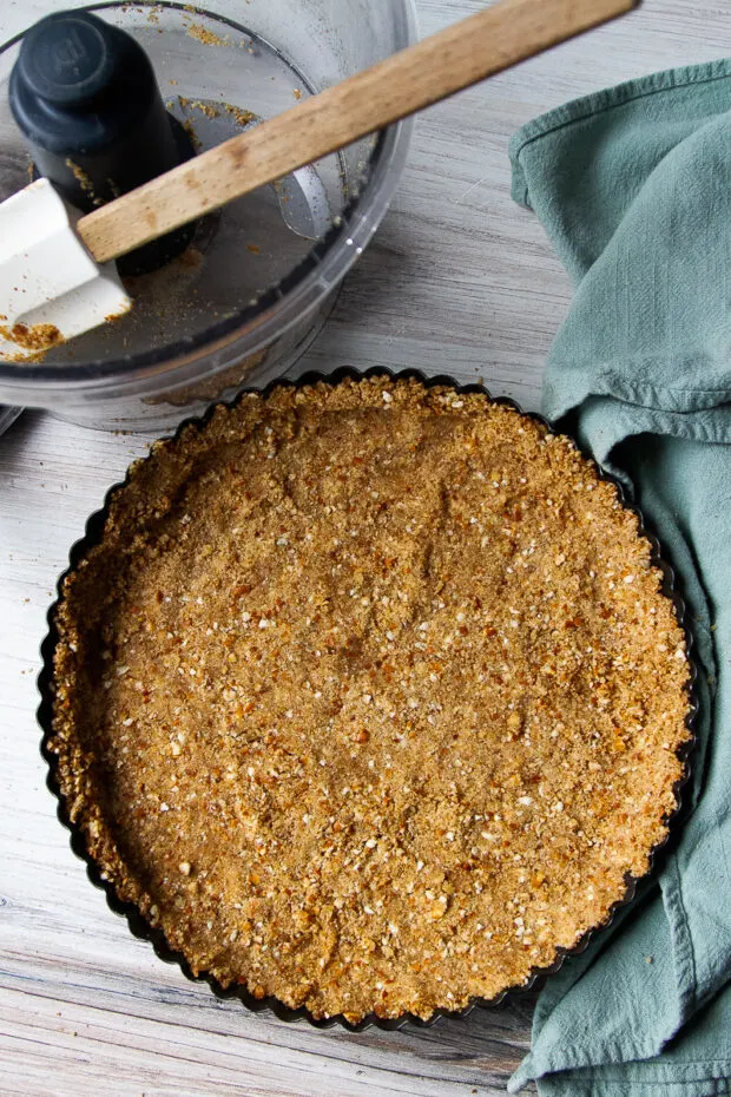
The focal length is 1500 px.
> For the pressed crumb crust, is its width over 20 inches?
A. Yes B. No
B
> For my lab report, what is the width of the black metal tart pan?
A. 34.7 inches B. 9.6 inches C. 18.3 inches
B
> Please tell me the depth of the black metal tart pan as seen from the camera.
A. 4.8 inches B. 22.3 inches C. 10.4 inches
B
> What is the distance between the camera and the black plastic processor part?
A. 11.4 inches B. 19.4 inches
B
